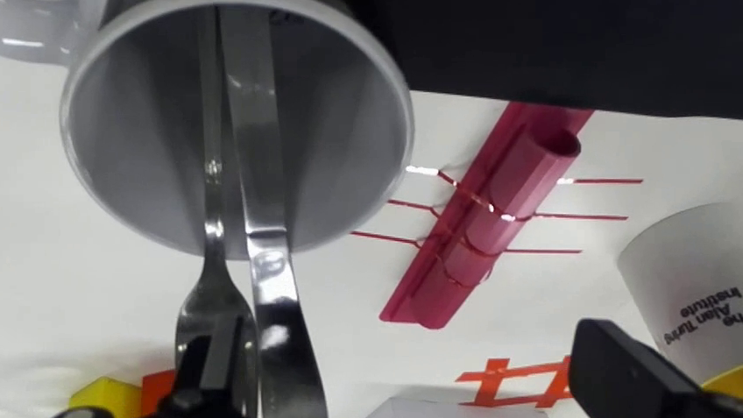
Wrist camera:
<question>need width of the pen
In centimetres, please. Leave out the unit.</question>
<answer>Not visible.</answer>
